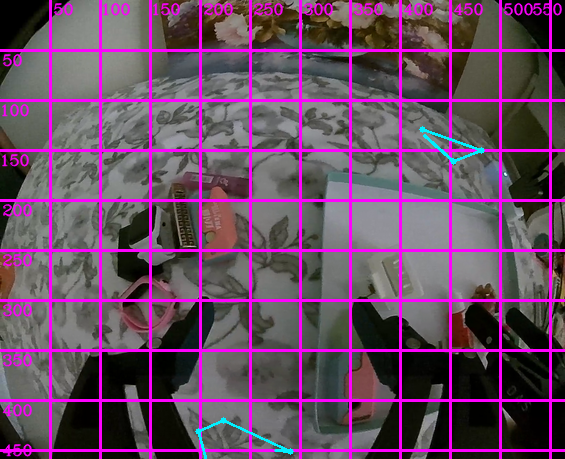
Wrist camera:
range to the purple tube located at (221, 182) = 21cm
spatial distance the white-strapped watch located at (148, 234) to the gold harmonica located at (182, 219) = 4cm
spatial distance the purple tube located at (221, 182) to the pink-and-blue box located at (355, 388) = 23cm
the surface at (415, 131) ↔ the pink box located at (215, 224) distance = 33cm
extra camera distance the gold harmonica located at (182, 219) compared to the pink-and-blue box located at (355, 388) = 5cm
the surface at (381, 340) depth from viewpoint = 7cm
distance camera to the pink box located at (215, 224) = 19cm
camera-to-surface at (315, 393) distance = 14cm
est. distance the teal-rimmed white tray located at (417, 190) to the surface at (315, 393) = 22cm
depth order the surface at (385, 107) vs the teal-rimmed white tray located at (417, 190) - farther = the surface at (385, 107)
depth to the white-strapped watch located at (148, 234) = 15cm
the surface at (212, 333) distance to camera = 17cm
